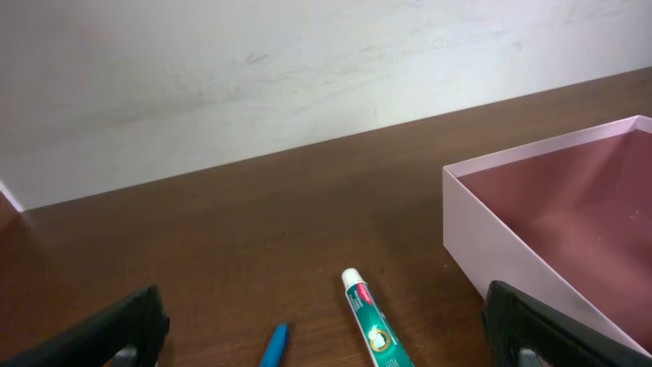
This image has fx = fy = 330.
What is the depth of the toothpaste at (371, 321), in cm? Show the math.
Real size ≈ 2.0 cm
Endpoints: (360, 329), (383, 315)
Size in the image = sqrt((383 - 360)^2 + (329 - 315)^2) = 27 px
Depth = focal length * real size / size in the image = 330 * 2.0 / 27 = 24.4 cm
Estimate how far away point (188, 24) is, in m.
0.49
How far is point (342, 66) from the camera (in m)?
0.55
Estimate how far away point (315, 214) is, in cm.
42.4
